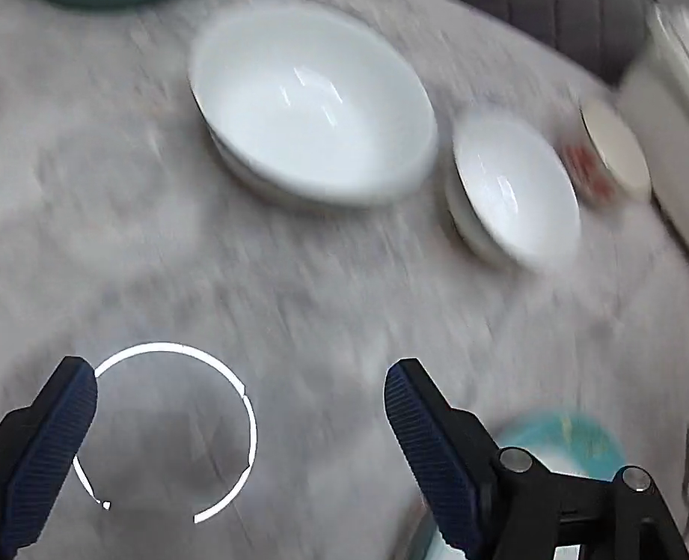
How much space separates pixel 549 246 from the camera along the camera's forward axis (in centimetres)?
32.6

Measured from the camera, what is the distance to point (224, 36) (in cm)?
25.3

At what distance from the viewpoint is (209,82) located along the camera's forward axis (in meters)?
0.241

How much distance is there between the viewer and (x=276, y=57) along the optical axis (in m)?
0.267

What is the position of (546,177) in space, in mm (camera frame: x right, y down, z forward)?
(170, -79, 349)

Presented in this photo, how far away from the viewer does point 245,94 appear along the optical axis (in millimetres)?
250

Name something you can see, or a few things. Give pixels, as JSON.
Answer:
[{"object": "small bowl", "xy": [516, 188]}, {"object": "large bowl", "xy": [314, 105]}]

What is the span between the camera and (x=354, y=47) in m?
0.296

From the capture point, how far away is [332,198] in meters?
0.258

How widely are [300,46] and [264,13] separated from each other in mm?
34

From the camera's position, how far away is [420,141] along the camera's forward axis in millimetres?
296

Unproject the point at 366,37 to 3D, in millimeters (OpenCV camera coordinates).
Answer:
(24, -174, 304)
